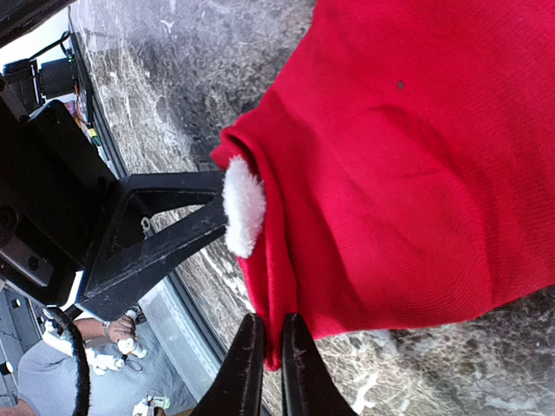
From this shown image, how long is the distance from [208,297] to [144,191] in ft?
0.376

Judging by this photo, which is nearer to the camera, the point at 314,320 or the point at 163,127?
the point at 314,320

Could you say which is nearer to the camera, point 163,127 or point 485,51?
point 485,51

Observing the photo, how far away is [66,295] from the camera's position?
9.9 cm

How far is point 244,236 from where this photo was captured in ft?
0.257

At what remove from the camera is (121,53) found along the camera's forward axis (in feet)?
0.628

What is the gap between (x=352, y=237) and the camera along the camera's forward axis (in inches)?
2.85

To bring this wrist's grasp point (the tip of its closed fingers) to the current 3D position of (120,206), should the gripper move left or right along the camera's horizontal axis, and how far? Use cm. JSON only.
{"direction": "left", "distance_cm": 6.3}

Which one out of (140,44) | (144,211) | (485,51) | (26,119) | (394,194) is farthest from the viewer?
(140,44)

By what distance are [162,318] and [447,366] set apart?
1.418ft

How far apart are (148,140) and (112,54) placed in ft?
0.350

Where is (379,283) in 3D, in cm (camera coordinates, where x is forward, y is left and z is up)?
(7.0, -2.8, -1.9)

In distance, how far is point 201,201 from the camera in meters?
0.104

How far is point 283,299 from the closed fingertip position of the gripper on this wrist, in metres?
0.005

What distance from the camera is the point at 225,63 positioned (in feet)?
0.325

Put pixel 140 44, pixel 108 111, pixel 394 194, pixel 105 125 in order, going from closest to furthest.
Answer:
pixel 394 194 < pixel 140 44 < pixel 108 111 < pixel 105 125

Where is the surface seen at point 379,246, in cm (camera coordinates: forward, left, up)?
(6.7, -2.6, -0.9)

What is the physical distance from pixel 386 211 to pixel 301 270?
33 millimetres

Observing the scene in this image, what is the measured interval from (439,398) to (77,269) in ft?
0.469

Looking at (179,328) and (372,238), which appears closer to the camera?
(372,238)

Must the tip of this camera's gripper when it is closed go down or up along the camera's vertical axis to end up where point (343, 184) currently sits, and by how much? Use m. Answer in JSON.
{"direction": "up", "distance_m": 0.036}

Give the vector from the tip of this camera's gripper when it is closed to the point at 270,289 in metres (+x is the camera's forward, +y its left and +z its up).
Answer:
(0.001, 0.001, 0.007)

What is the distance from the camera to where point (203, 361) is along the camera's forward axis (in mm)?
299

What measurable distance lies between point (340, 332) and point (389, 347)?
0.019 meters

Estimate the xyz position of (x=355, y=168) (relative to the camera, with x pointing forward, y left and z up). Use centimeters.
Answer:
(6.6, -2.0, 0.9)

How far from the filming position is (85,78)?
1.108 feet

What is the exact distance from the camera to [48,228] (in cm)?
9.1
